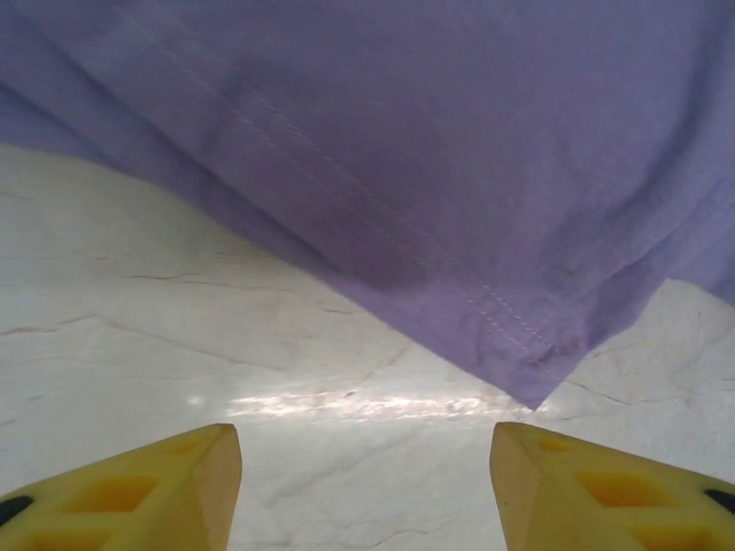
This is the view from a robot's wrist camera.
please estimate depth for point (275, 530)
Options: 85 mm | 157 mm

157 mm

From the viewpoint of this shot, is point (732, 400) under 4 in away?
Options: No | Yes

No

